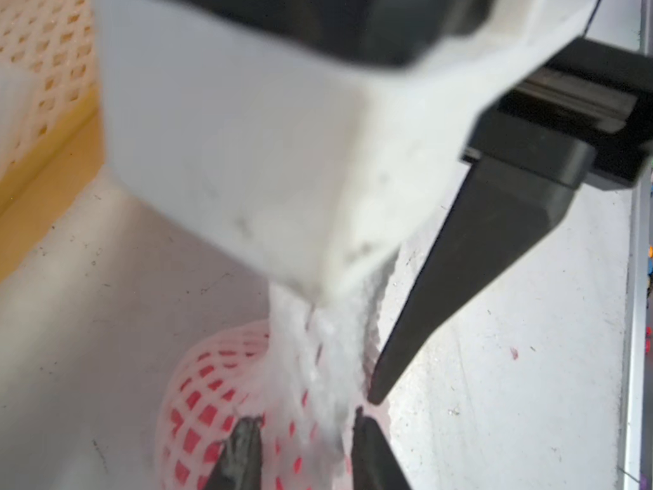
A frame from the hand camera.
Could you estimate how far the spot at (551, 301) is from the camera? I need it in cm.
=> 24.7
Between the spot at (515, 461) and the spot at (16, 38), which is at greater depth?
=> spot at (515, 461)
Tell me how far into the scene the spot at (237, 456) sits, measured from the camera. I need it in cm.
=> 8.3
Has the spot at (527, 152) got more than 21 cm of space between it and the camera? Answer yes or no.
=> no
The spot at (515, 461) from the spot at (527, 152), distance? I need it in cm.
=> 17.7
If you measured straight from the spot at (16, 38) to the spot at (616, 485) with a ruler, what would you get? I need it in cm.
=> 33.4
